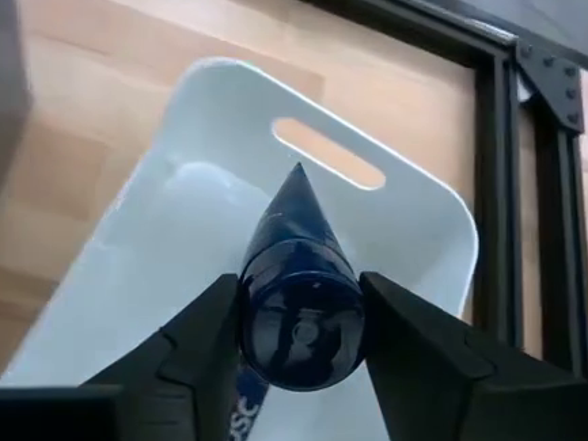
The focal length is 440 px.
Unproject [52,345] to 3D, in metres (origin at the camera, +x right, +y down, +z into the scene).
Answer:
(-0.107, 0.055, 0.188)

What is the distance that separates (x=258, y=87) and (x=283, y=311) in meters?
0.11

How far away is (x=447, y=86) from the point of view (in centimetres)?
32.1

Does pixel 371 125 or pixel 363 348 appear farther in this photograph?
pixel 371 125

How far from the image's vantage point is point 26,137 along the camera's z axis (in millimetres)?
215

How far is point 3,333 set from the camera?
0.617 feet

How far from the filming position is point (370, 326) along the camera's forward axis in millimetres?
100

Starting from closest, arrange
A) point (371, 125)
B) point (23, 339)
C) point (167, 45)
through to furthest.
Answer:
1. point (23, 339)
2. point (167, 45)
3. point (371, 125)

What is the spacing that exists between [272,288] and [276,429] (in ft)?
0.50

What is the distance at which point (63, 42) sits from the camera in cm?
23.6

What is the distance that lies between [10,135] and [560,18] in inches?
85.56

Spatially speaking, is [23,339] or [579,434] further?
[23,339]

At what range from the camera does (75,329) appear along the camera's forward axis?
193 millimetres

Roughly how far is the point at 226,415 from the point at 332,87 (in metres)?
0.25

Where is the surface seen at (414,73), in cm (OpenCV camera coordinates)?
(8.4, -10.2, 31.5)

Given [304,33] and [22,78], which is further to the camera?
[304,33]

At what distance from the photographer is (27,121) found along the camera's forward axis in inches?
8.55

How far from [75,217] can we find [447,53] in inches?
10.70

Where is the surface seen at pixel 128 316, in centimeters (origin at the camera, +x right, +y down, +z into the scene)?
(-7.8, 4.5, 20.3)

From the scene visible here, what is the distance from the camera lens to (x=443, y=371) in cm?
7.0

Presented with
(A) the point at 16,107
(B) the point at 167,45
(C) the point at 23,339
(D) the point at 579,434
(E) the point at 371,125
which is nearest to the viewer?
(D) the point at 579,434

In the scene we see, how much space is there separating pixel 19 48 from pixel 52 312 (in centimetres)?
14.1

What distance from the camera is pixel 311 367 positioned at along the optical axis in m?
0.09
